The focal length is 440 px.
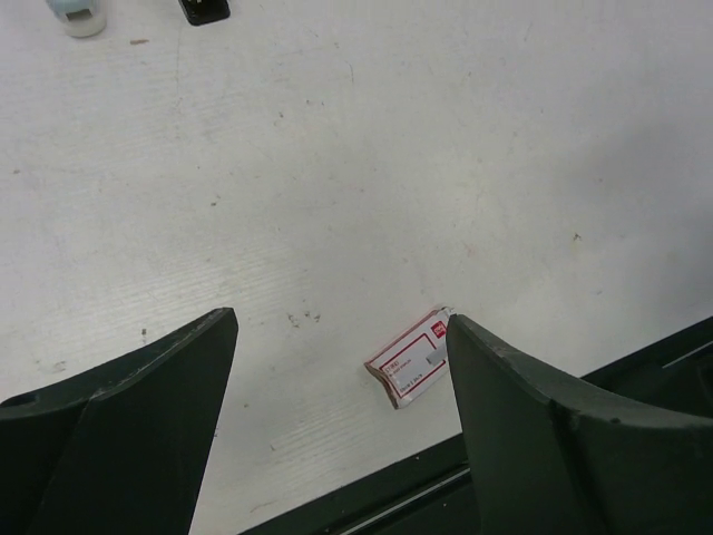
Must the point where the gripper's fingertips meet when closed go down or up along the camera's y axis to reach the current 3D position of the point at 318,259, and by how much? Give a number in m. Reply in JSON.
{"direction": "up", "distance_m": 0.027}

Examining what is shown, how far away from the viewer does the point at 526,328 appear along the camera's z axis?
0.343 meters

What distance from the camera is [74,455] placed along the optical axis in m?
0.066

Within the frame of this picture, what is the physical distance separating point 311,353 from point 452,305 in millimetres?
113

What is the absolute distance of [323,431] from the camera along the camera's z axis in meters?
0.298

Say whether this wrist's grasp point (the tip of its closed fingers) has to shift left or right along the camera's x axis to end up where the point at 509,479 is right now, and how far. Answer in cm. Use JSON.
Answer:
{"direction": "right", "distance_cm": 3.7}

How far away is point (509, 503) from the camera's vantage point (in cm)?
8.9

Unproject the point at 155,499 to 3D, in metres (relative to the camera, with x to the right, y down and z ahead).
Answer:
(-0.043, 0.049, 0.093)

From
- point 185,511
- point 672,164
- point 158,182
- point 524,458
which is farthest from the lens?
point 672,164

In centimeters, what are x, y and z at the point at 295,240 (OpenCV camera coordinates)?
(-4.2, -2.3, 31.4)

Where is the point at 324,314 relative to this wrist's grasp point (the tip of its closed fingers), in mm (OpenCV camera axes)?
(-16, 13, 161)

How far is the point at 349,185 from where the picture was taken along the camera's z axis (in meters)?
0.330

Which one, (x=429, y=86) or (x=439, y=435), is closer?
(x=439, y=435)

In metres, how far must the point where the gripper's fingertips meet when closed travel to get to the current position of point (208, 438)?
0.054

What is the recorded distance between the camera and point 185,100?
0.313m

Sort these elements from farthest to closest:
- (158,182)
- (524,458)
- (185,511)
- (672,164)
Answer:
(672,164), (158,182), (185,511), (524,458)

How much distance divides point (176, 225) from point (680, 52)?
496 millimetres

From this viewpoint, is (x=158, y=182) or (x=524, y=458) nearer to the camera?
(x=524, y=458)

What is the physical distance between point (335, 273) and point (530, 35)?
11.19 inches

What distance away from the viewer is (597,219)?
37.4cm

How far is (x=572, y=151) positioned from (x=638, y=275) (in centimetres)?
12.2

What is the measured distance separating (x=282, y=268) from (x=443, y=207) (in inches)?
5.29

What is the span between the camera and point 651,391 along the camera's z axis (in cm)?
36.3

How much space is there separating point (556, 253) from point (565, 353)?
81mm

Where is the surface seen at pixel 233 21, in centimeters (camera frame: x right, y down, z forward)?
(-9.2, -19.1, 33.0)

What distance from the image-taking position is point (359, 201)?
329 mm

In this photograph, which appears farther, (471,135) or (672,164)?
(672,164)
